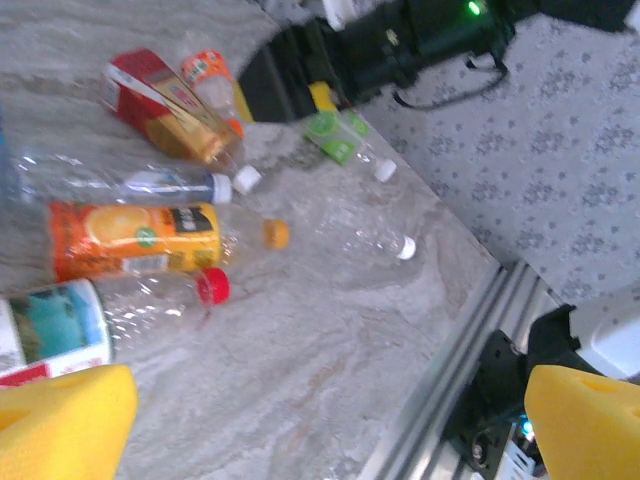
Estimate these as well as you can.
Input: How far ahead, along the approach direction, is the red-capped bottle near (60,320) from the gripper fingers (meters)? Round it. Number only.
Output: 0.12
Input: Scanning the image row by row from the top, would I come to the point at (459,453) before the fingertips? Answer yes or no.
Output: No.
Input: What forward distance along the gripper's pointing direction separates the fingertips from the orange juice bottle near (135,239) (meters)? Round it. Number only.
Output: 0.20
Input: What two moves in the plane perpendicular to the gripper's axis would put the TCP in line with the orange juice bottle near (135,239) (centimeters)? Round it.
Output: left: 15; down: 6
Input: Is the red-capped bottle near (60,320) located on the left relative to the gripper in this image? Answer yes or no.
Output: Yes.
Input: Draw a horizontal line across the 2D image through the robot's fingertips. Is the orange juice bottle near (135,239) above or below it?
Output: Above.
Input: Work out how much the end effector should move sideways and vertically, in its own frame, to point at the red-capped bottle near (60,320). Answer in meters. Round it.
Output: left: 0.17; down: 0.08
